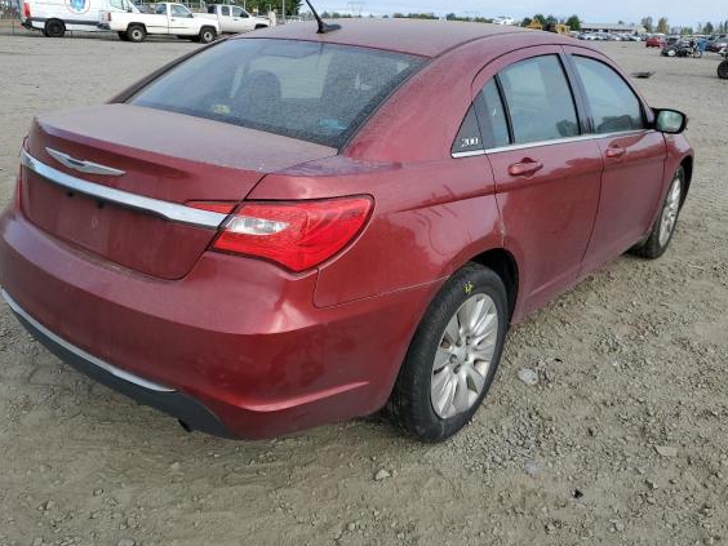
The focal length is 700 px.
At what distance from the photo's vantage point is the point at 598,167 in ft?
11.8

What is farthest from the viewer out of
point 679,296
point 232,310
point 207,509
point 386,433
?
point 679,296

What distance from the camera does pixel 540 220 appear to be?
10.3 feet

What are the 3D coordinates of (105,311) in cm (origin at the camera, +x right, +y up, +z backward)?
(-83, -12, -225)

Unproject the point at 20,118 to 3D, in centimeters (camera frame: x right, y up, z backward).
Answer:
(-461, 208, -931)

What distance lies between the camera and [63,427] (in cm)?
287

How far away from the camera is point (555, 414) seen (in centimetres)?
318

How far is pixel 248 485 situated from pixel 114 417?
74 cm

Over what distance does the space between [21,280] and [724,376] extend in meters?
3.31

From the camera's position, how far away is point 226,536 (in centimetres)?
237

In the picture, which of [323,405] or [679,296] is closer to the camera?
[323,405]

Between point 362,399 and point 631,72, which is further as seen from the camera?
point 631,72

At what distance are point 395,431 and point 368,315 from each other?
782 millimetres

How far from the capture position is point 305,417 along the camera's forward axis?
229 centimetres

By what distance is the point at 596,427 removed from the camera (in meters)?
3.10

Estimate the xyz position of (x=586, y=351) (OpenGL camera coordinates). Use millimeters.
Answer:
(1204, -425, -3804)

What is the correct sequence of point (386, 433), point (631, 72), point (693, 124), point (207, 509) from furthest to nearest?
point (631, 72), point (693, 124), point (386, 433), point (207, 509)

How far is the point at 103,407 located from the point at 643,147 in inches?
131

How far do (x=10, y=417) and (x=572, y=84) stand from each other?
3.08 metres

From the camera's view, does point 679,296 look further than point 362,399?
Yes

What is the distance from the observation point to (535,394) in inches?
132

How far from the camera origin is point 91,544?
90.6 inches

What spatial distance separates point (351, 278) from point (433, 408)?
80 centimetres
